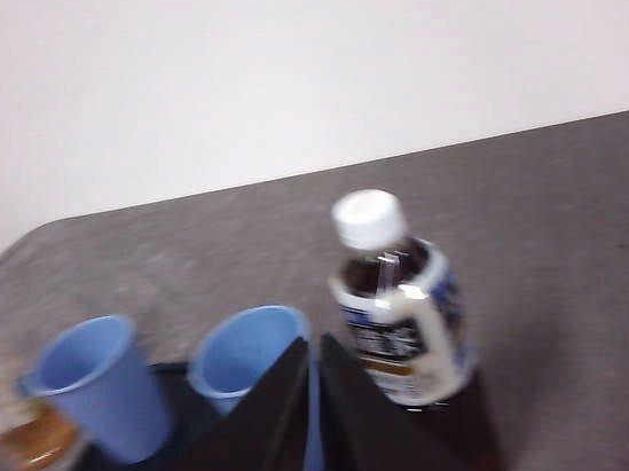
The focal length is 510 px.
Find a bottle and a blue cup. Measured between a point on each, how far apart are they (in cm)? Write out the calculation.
Bottle: pixel (395, 290), depth ≈ 26.6 cm
Blue cup: pixel (123, 402), depth ≈ 40.4 cm
Difference across the image ≈ 21.6 cm
Depth difference = 40.4 - 26.6 = 13.8 cm
Total distance = sqrt(difference across the image^2 + depth difference^2) = sqrt(21.6^2 + 13.8^2) = 25.6 cm
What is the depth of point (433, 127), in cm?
74.8
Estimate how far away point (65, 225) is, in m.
0.99
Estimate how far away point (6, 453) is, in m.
0.50
